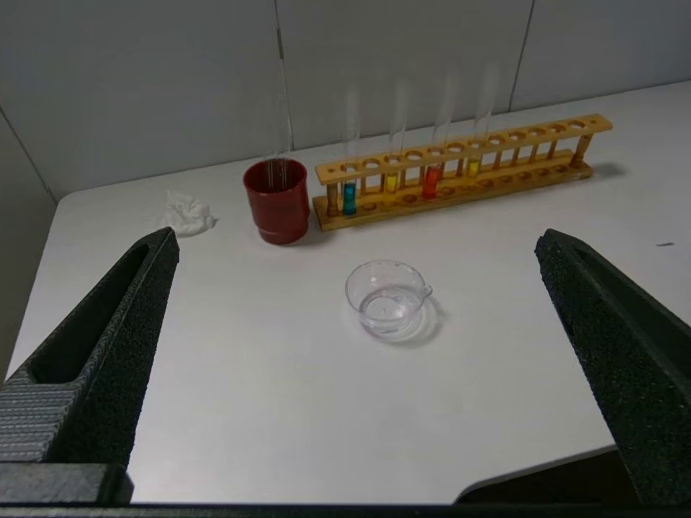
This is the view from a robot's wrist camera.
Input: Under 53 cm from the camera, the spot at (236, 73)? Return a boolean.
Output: false
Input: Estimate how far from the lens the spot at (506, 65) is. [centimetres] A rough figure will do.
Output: 78 cm
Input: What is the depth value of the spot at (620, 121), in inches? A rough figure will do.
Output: 31 in
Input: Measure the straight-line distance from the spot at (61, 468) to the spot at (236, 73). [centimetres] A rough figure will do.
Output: 69 cm
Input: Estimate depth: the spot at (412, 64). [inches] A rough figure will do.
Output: 29 in
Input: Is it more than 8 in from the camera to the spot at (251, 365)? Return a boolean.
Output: true
